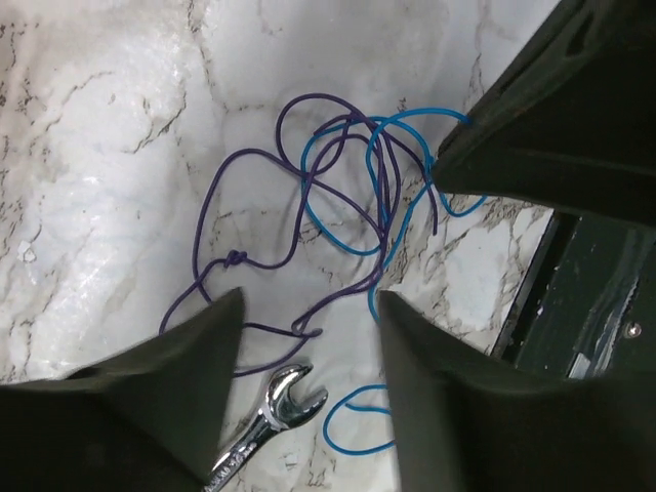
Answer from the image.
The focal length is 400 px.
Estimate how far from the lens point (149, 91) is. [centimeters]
14.3
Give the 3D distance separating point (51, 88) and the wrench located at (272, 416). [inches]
5.9
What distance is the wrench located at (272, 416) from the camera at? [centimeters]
17.7
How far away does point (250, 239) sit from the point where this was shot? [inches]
6.4
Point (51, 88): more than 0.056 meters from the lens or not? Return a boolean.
True
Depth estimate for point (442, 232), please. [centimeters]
19.5
